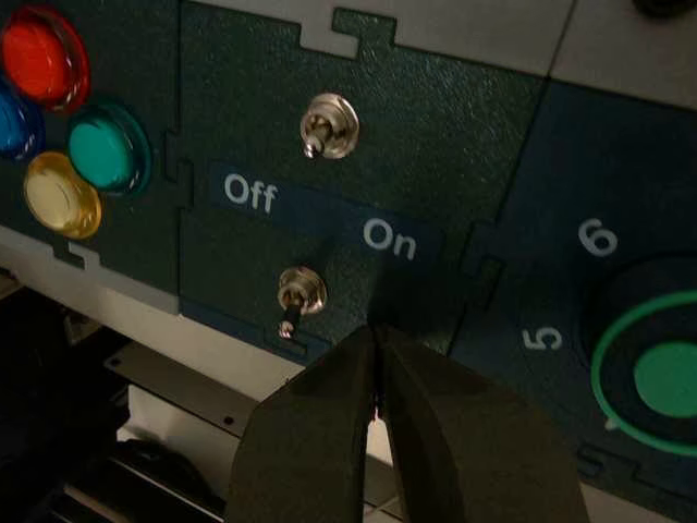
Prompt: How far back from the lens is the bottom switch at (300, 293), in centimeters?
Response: It's 14.8 cm away.

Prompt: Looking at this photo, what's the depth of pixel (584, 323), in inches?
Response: It's 4.8 in away.

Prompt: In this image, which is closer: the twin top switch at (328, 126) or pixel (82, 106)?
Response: That's the twin top switch at (328, 126).

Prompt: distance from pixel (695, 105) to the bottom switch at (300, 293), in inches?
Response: Around 4.4 in, point to point.

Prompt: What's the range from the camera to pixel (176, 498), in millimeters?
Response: Looks like 370 mm.

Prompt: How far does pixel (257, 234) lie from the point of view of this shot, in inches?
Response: 5.9 in, roughly.

